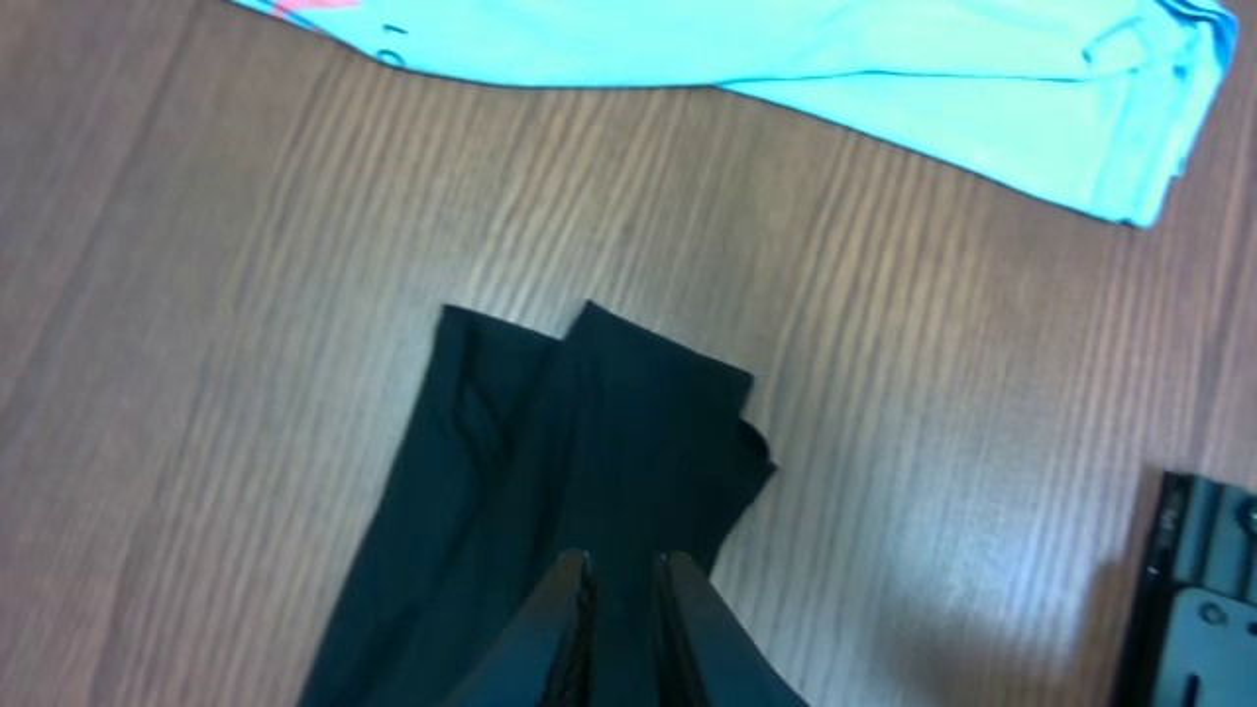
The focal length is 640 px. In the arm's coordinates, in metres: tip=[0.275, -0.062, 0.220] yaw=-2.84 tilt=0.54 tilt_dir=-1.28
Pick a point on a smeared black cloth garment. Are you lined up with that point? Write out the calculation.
Smeared black cloth garment: pixel (582, 448)
Going straight down, the gripper lands at: (621, 472)
Error right in the picture ≈ -0.020 m
Error up in the picture ≈ 0.013 m
Picture right, in the arm's axes = (cos(yaw), sin(yaw)) = (cos(-2.84), sin(-2.84)) = (-0.955, -0.297)
Picture up, in the arm's axes = (-sin(yaw), cos(yaw)) = (0.297, -0.955)
Move = error right · picture right + error up · picture up = -0.020 · (-0.955, -0.297) + 0.013 · (0.297, -0.955) = (0.023, -0.006) m
Target = tip + move = (0.275, -0.062) + (0.023, -0.006) = (0.298, -0.068) m
Length of the move = √(0.023² + (-0.006)²) = 0.024 m
Lined up (within 0.02 m)? 0.024 ≥ 0.02, so no
